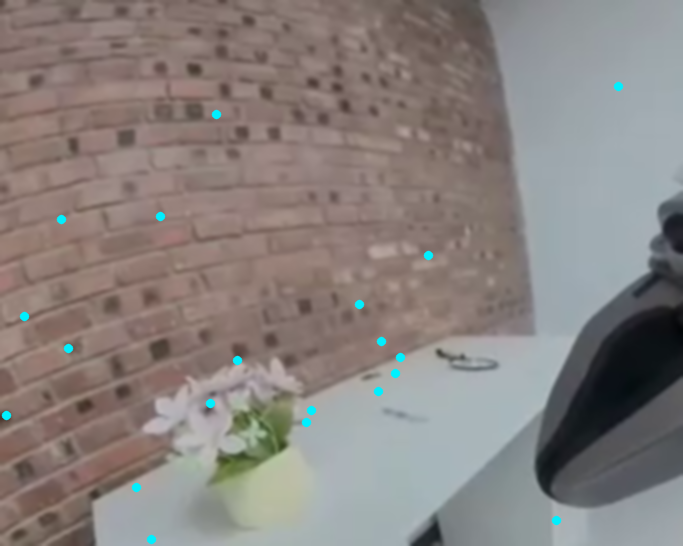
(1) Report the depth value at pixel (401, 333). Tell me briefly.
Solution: Relative to the camera, pixel (401, 333) sits at a depth of 48.0 inches.
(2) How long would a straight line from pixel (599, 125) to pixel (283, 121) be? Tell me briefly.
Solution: The actual distance between pixel (599, 125) and pixel (283, 121) is close to 55.1 inches.
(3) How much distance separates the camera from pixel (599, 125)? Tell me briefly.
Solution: The range from the camera to pixel (599, 125) is 57.8 inches.
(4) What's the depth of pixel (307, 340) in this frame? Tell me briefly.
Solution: Looking through the camera, pixel (307, 340) is about 40.2 inches away.
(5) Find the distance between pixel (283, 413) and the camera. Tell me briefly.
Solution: Pixel (283, 413) appears at a camera distance of 18.7 inches.
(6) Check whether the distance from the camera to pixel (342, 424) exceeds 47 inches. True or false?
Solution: false
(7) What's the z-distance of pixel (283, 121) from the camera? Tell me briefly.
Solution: The camera sees pixel (283, 121) at a depth of 42.8 inches.
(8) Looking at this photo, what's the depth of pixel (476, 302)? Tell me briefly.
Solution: The z-distance from the camera to pixel (476, 302) is 58.8 inches.
